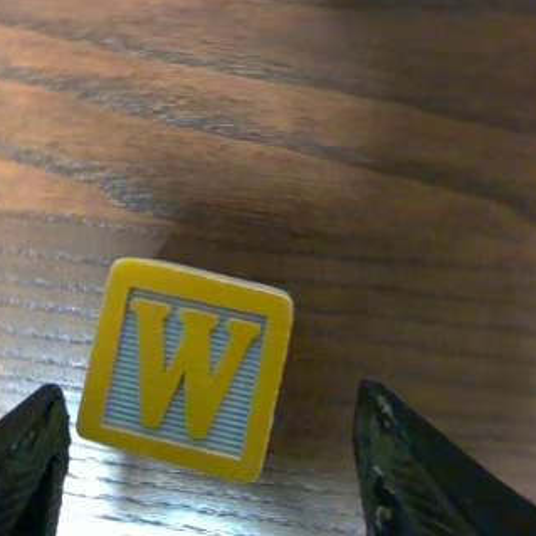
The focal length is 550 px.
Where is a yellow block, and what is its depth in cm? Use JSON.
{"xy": [190, 350], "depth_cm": 8.4}
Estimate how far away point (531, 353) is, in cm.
10.9
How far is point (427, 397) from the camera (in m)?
0.110
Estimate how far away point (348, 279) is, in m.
0.113
